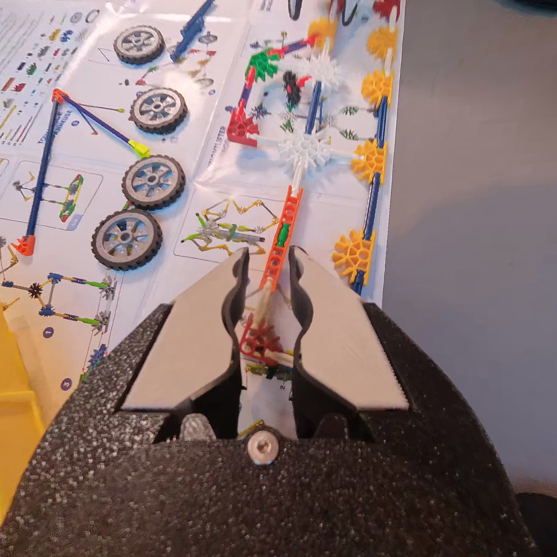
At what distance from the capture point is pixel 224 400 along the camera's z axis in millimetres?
71

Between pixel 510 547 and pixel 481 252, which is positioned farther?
pixel 481 252

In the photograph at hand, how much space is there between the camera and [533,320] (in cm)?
16.0

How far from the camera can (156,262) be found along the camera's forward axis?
0.176 metres

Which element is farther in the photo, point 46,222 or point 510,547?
point 46,222

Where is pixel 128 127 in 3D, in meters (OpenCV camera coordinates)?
(-0.124, -0.124, 0.216)

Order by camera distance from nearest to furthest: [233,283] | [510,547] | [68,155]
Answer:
[510,547] → [233,283] → [68,155]

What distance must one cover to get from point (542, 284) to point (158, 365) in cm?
21.7

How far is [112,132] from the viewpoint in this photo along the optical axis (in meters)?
0.208

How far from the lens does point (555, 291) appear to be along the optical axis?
6.52 inches

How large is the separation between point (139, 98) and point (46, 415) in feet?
0.781

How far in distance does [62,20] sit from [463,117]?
388 millimetres

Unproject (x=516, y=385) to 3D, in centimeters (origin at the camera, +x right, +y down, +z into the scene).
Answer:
(12.9, 5.9, 14.9)

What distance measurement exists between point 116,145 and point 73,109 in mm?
61

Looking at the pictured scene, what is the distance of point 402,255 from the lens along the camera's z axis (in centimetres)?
17.5

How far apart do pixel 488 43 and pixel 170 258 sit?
32.2 cm

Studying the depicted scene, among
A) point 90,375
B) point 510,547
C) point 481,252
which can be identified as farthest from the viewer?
point 481,252

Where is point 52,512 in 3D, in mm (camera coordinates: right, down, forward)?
(-39, 41, 45)

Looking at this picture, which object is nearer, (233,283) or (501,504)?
(501,504)

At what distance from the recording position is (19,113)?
8.79 inches

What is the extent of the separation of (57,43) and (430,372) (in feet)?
1.312

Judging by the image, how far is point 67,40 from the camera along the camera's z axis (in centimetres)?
25.1

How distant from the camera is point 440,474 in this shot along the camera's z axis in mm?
53
